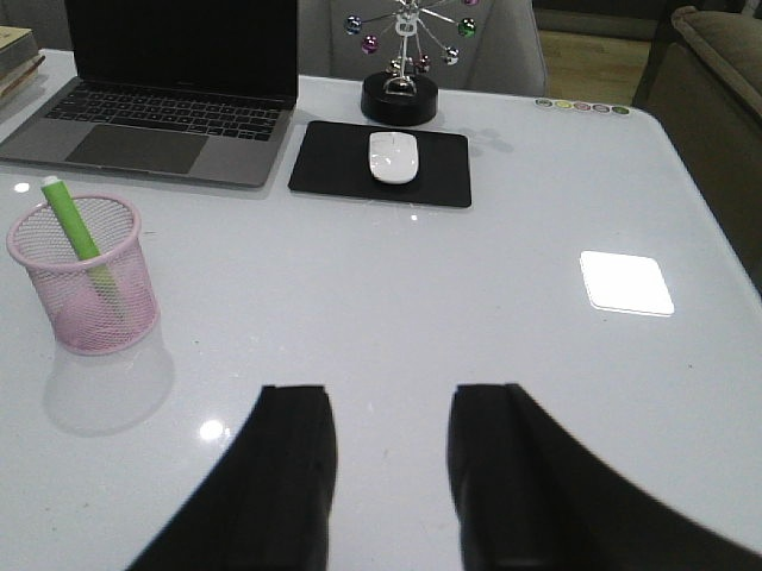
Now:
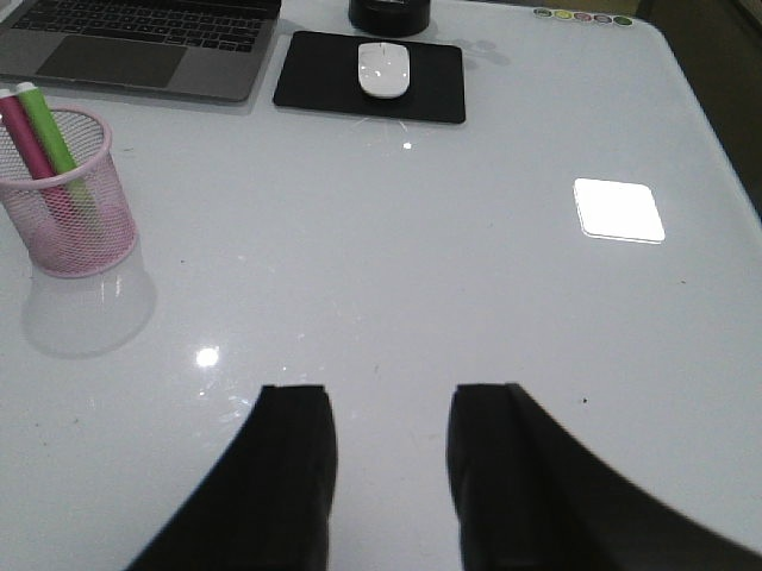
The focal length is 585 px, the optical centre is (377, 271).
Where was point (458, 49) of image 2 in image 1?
[464, 137]
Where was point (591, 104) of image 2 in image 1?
[592, 188]
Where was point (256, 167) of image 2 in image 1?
[272, 248]
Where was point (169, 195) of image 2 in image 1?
[188, 276]
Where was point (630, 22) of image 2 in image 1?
[628, 111]
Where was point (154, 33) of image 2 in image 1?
[178, 123]
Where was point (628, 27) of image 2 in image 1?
[625, 116]
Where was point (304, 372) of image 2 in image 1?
hidden
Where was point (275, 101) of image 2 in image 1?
[291, 186]
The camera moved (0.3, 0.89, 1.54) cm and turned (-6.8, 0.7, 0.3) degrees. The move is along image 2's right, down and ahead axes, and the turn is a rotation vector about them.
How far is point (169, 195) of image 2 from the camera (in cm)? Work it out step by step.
Same point in image 1: (188, 276)
Lens distortion: small
Without the rotation = (188, 276) rotated by (6.8, -0.7, -0.3) degrees = (179, 207)
Disparity in y = 207 - 195 = 12 px
Pixels from centre = 207 - 271 = -64 px
Depth = (focal length × move down - pixels from centre × move ahead) / disparity = (585 × 0.89 - (-64) × 1.54) / 12 = (520.65 - (-98.56)) / 12 = 619.21 / 12 = 51.6 cm
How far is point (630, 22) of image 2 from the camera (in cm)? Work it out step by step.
Same point in image 1: (628, 111)
Lens distortion: small
Without the rotation = (628, 111) rotated by (6.8, -0.7, -0.3) degrees = (629, 33)
Disparity in y = 33 - 22 = 11 px
Pixels from centre = 33 - 271 = -238 px
Depth = (focal length × move down - pixels from centre × move ahead) / disparity = (585 × 0.89 - (-238) × 1.54) / 11 = (520.65 - (-366.52)) / 11 = 887.17 / 11 = 80.7 cm
